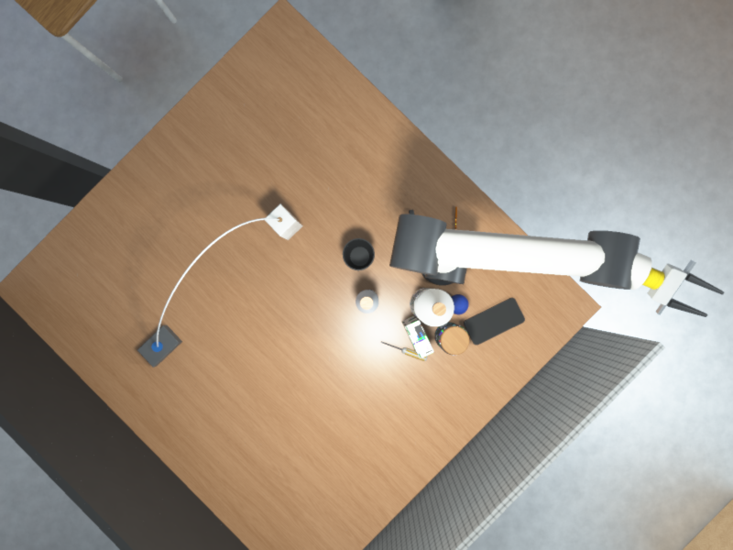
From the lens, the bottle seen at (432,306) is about 3.6 feet away.
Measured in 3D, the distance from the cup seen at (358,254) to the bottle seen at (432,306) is 1.2 feet.
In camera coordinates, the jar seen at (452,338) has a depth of 4.2 feet.
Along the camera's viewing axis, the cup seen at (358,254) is 4.6 feet out.
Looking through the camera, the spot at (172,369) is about 4.6 feet away.
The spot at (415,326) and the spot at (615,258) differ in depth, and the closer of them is the spot at (615,258).
